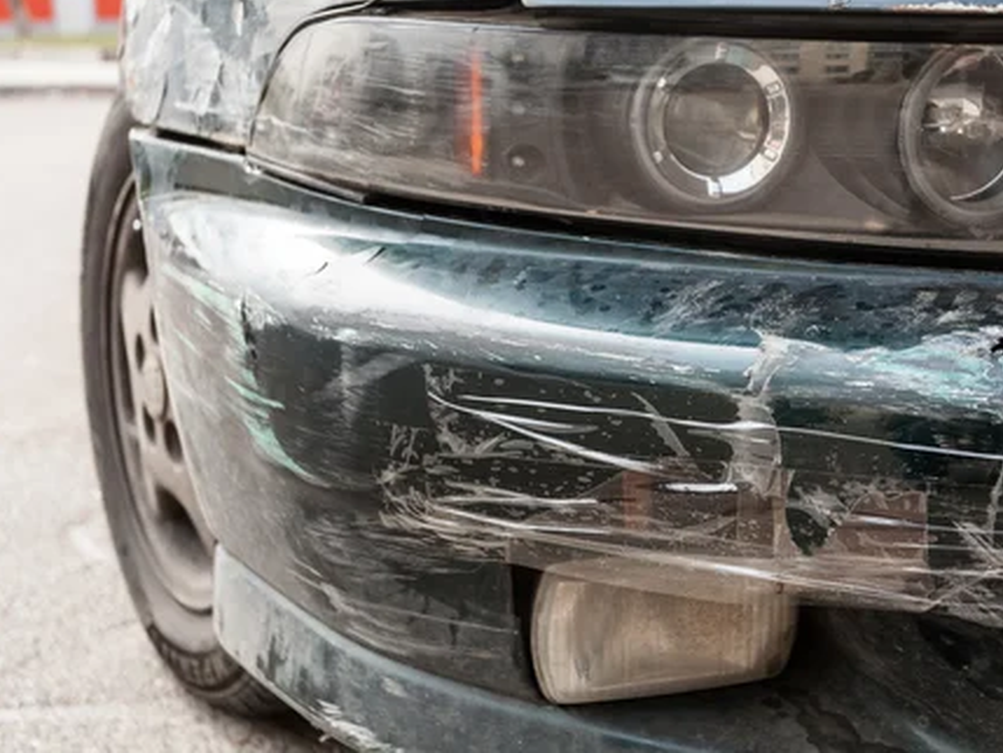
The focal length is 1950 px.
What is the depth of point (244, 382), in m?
1.234
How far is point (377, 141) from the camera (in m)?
1.218
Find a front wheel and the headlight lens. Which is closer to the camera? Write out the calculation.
Front wheel: at (146, 443), depth ~ 167.9 cm
Headlight lens: at (742, 129), depth ~ 118.0 cm
Comparison: 118.0 < 167.9
Closer: headlight lens
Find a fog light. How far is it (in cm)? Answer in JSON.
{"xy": [653, 639], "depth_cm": 122.2}
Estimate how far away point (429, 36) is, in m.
1.202
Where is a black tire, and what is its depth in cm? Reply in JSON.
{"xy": [113, 466], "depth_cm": 175.1}
